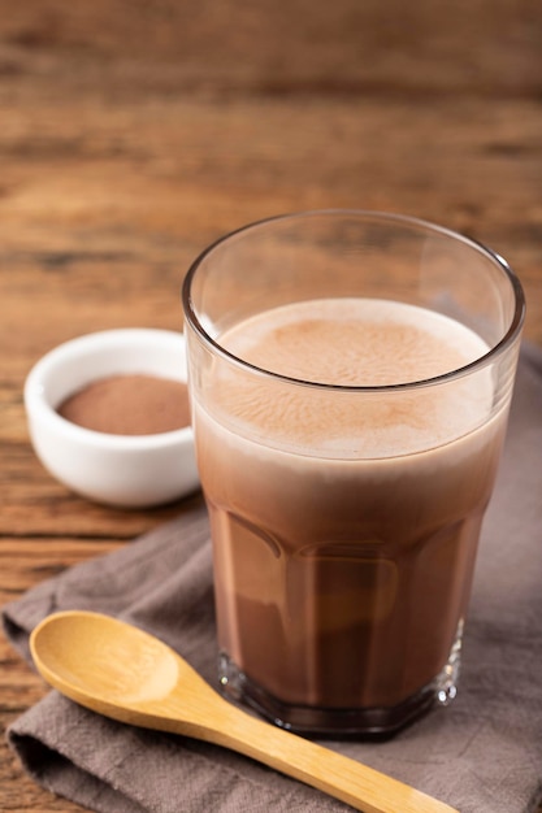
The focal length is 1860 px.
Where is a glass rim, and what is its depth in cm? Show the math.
Pixel: (360, 387)
Opposite edges: (181, 294), (524, 309)
Span in pixels = sqrt((524 - 181)^2 + (309 - 294)^2) = 343 px
Actual span ≈ 8.4 cm
Depth = focal length * actual span / span in pixels = 1860 * 8.4 / 343 = 45.6 cm
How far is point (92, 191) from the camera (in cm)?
79.9
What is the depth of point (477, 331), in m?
0.50
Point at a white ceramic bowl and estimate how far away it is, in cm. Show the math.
Pixel: (102, 450)
Opposite edges: (78, 338), (144, 507)
Span in pixels = sqrt((144 - 78)^2 + (507 - 338)^2) = 181 px
Actual span ≈ 5.7 cm
Depth = focal length * actual span / span in pixels = 1860 * 5.7 / 181 = 58.6 cm
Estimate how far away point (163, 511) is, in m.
0.60
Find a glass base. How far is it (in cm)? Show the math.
Pixel: (341, 716)
Opposite edges: (226, 695), (455, 695)
Span in pixels = 455 - 226 = 229 px
Actual span ≈ 6.3 cm
Depth = focal length * actual span / span in pixels = 1860 * 6.3 / 229 = 51.2 cm
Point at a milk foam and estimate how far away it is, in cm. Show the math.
Pixel: (352, 364)
Opposite edges: (217, 382), (488, 379)
Span in pixels = sqrt((488 - 217)^2 + (382 - 379)^2) = 271 px
Actual span ≈ 6.8 cm
Depth = focal length * actual span / span in pixels = 1860 * 6.8 / 271 = 46.7 cm
